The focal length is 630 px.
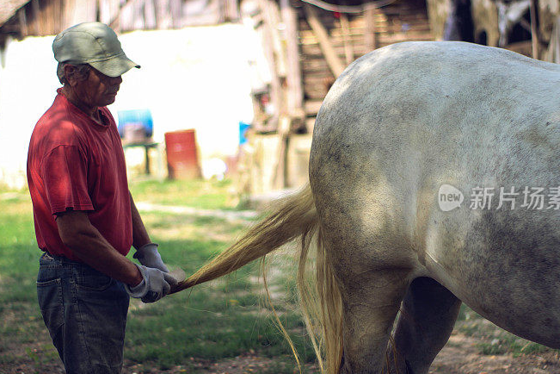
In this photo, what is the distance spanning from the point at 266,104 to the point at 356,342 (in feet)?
33.6

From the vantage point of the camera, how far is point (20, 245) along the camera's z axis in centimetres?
778

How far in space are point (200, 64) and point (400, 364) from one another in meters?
13.3

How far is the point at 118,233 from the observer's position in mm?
2367

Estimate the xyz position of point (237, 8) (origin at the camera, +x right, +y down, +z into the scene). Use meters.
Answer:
(-1.01, -4.29, 15.22)

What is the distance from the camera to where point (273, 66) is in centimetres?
1069

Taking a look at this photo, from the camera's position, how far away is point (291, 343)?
8.90 feet

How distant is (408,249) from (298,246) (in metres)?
0.65

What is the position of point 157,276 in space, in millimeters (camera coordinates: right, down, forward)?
(-457, 334, 2356)

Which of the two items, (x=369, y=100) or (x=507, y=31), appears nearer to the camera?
(x=369, y=100)

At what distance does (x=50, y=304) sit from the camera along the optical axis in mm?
2287

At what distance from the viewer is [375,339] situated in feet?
7.57

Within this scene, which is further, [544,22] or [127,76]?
[127,76]

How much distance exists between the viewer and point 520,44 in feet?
23.6

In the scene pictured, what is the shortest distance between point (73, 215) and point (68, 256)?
0.23 meters

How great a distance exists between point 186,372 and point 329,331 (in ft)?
4.79

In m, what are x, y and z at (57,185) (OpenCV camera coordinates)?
(-0.74, 0.00, 2.09)

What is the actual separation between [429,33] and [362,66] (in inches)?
343

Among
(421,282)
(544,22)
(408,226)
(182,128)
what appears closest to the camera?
(408,226)

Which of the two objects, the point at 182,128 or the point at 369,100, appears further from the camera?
the point at 182,128

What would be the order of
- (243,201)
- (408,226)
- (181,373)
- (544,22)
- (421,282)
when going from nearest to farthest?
(408,226) < (421,282) < (181,373) < (544,22) < (243,201)

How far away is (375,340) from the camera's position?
7.58 feet

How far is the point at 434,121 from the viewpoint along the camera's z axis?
2069 millimetres
